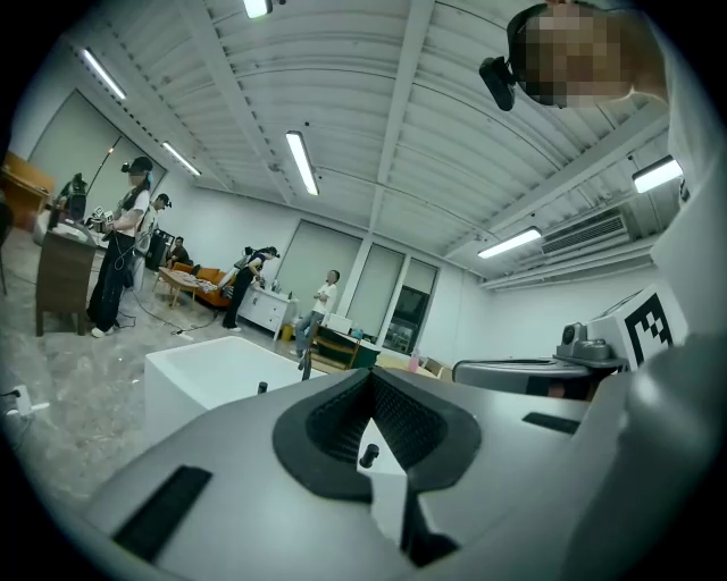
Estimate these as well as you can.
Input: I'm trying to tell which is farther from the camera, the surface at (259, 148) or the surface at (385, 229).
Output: the surface at (385, 229)
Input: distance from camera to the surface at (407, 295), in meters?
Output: 3.64 metres
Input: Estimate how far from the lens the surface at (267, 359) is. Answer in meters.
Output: 1.04 metres
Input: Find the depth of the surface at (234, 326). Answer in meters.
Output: 2.32 metres
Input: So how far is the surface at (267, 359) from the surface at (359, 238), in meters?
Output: 3.10 metres
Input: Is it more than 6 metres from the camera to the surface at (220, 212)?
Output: no
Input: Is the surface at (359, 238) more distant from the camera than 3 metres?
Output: yes
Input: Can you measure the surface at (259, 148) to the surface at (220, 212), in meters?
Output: 2.62 metres
